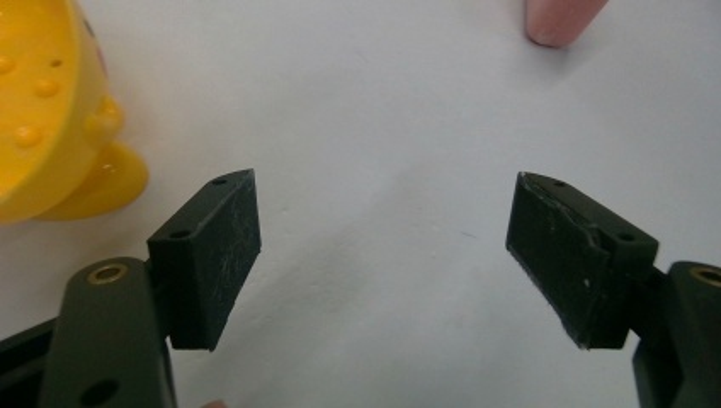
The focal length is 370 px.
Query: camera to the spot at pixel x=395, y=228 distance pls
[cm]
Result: 15 centimetres
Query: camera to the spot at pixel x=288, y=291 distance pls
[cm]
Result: 14 centimetres
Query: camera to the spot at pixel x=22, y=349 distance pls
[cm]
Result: 6 centimetres
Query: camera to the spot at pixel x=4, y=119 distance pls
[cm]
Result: 13 centimetres
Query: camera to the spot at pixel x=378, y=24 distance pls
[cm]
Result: 20 centimetres
